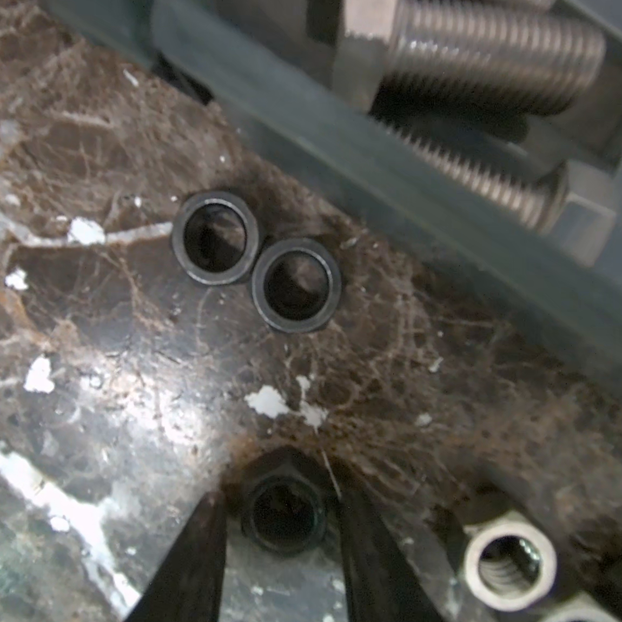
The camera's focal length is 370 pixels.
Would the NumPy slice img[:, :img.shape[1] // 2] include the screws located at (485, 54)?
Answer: No
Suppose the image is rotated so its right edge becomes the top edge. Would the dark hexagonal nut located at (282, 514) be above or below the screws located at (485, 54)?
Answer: Below
